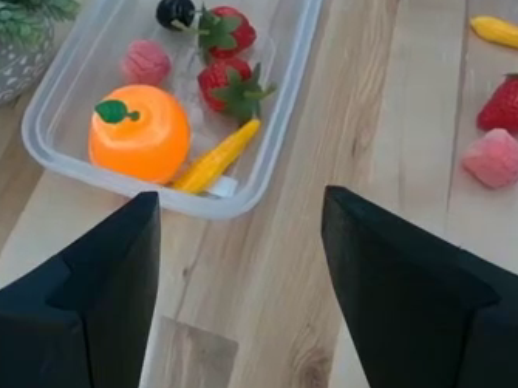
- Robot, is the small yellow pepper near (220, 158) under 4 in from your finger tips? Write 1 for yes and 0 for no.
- 0
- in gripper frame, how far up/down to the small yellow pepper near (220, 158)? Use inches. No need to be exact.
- 2 in down
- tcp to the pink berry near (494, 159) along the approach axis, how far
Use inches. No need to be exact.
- 6 in
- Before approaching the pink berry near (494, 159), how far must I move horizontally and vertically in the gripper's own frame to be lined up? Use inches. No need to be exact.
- 6 in right, 2 in down
